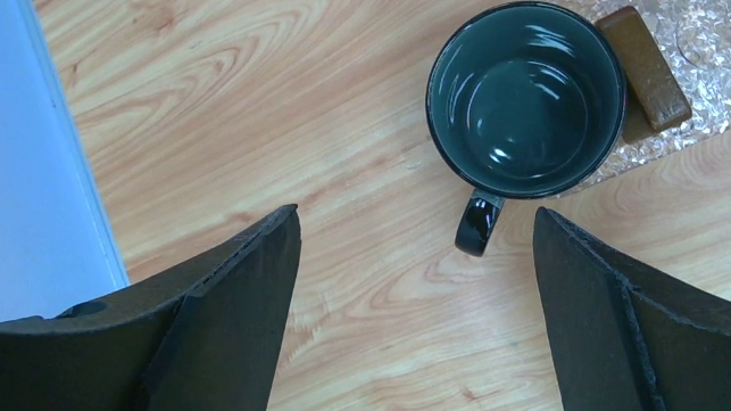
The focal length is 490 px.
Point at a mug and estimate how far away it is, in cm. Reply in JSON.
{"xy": [526, 98], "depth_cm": 30.4}
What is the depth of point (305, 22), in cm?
35.1
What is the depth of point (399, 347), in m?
0.33
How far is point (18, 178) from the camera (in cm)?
39.4
